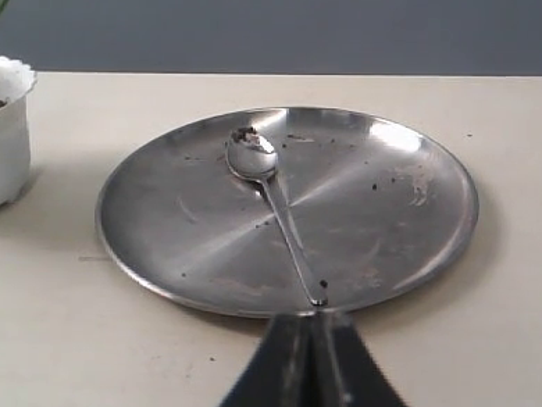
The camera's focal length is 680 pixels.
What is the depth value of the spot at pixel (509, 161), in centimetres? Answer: about 52.5 centimetres
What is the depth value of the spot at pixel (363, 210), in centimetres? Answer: about 47.5 centimetres
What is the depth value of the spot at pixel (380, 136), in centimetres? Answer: about 54.8 centimetres
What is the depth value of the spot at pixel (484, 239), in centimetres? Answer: about 44.4 centimetres
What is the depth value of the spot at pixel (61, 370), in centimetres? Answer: about 37.1 centimetres
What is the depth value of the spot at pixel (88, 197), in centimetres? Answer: about 51.3 centimetres
